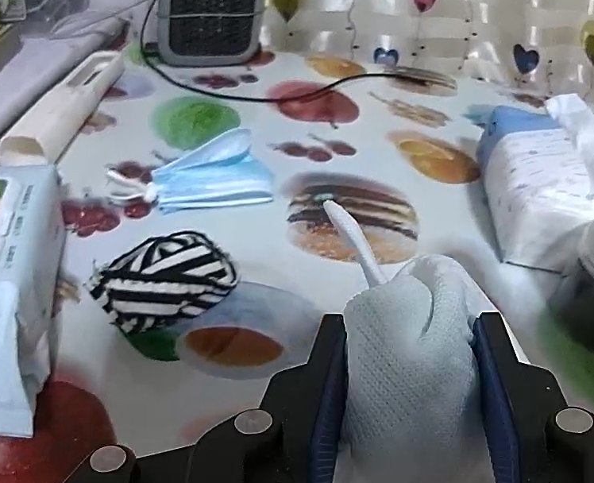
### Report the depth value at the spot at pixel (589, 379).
24.2 cm.

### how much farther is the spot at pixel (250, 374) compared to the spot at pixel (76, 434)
3.6 cm.

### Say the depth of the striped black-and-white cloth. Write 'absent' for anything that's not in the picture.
23.4 cm.

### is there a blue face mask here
Yes.

